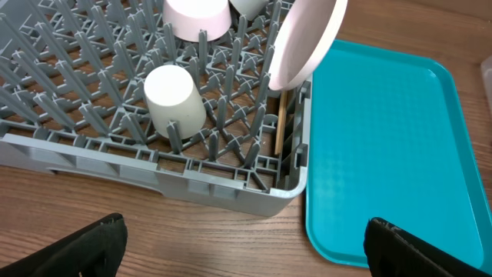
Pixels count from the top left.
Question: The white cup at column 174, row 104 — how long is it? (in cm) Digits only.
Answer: 9.7

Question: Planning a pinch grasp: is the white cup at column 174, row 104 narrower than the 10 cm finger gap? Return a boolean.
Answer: True

